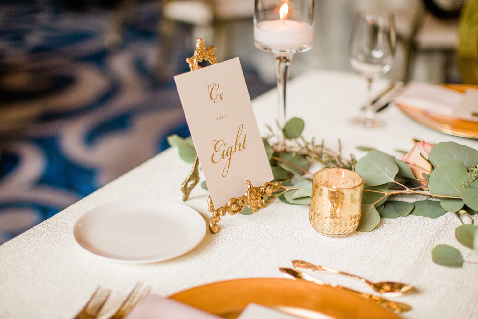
What is the true length of the ornate gold card easel located at <193, 177>, not its size in pixels? Answer in m. Tell me briefly.
Answer:
It's about 0.235 meters long.
Could you tell me the width of the clear stemmed glass located at <372, 53>? Answer in m. Tell me briefly.
Answer:
Around 0.085 meters, I'd say.
Can u tell how long the clear stemmed glass located at <372, 53> is
Answer in m. Tell me briefly.
Answer:
It's 0.211 meters long.
